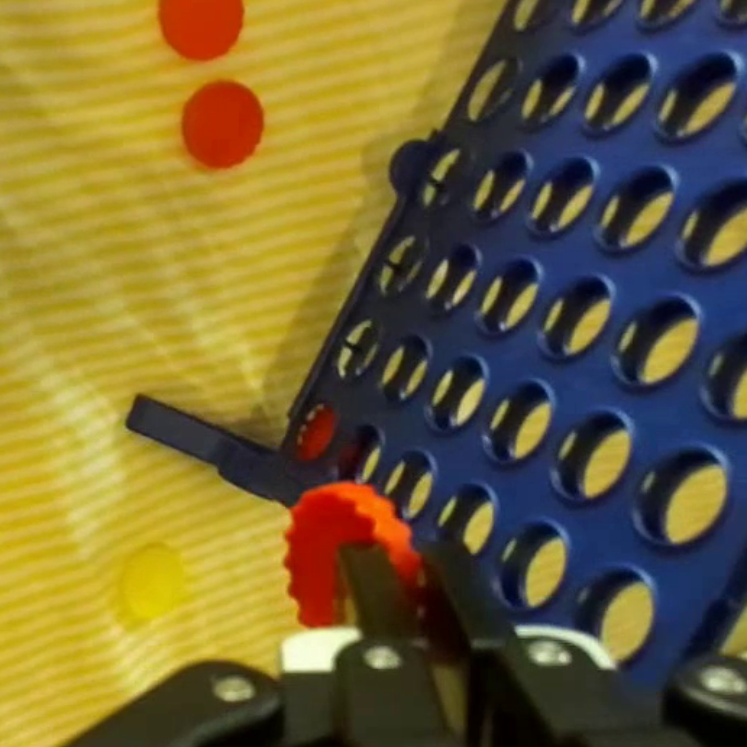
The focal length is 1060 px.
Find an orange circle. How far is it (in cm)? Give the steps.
Location: (199, 3)
Opposite edges: (158, 12), (243, 12)
Apparent span = 243 - 158 = 85 px
Real span ≈ 3.2 cm
Depth = focal length × real span / apparent span = 1060 × 3.2 / 85 = 39.9 cm
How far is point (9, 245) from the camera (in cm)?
38.7
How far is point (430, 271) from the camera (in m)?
0.374
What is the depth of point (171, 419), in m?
0.434
